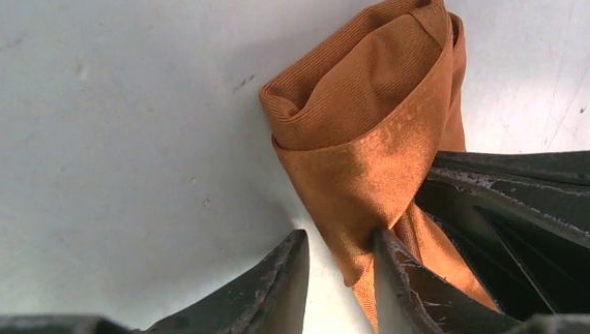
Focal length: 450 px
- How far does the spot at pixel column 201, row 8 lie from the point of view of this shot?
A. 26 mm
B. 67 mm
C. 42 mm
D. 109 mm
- D. 109 mm
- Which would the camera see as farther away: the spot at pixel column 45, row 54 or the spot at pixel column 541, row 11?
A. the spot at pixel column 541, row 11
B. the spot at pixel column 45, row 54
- A. the spot at pixel column 541, row 11
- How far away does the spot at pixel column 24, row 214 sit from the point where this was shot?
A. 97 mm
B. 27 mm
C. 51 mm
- A. 97 mm
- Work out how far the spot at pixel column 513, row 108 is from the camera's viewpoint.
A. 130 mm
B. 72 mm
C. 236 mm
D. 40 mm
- C. 236 mm
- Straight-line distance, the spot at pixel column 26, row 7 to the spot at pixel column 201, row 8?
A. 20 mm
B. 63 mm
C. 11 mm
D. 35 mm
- D. 35 mm
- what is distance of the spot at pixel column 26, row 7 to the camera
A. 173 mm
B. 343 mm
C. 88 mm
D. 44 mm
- C. 88 mm
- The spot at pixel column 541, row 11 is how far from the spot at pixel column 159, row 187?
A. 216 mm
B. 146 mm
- A. 216 mm
